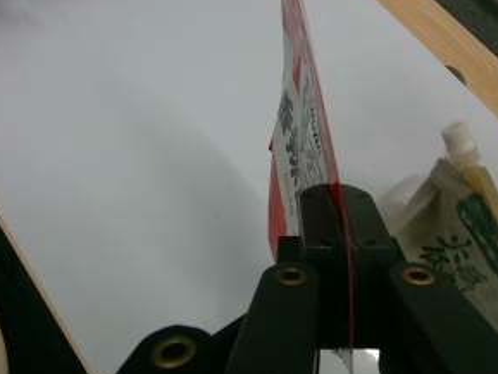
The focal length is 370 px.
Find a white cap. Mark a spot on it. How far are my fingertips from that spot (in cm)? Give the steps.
Where the fingertips would meet: at (328, 219), depth ~ 11.2 cm
White cap: at (460, 143), depth ~ 24.2 cm
Ahead = object depth - fingertip depth = 24.2 - 11.2 = 13.0 cm
Right of the fingertips ~ 9.6 cm
Down from the fingertips ~ -4.0 cm
Distance = sqrt(ahead**2 + right**2 + down**2) = sqrt(13.0**2 + 9.6**2 + (-4.0)**2) = 16.6 cm
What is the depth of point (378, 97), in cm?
43.7
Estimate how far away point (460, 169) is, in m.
0.25
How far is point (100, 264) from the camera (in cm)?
35.1
